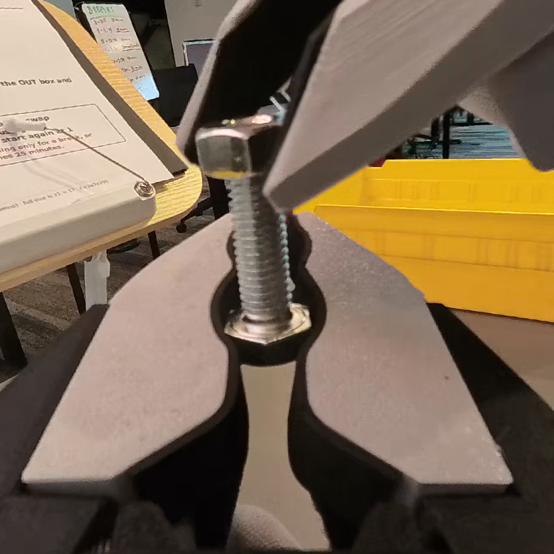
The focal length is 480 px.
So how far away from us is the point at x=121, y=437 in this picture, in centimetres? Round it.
Around 7 cm.

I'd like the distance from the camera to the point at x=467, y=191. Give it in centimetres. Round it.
The point at x=467, y=191 sits about 59 cm away.

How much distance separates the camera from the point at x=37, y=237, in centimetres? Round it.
Roughly 24 cm from the viewpoint.

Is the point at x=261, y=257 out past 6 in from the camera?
no

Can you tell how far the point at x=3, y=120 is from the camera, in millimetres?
Roughly 287 mm from the viewpoint.

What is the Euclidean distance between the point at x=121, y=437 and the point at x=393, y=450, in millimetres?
approx 39 mm

